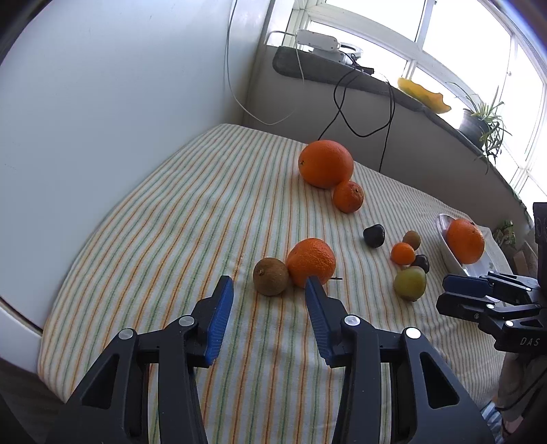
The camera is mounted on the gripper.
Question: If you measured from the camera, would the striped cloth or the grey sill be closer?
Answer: The striped cloth.

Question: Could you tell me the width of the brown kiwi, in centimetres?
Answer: 2.6 centimetres.

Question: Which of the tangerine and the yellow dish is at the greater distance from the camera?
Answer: The yellow dish.

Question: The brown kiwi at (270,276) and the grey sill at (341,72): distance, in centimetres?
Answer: 52.5 centimetres.

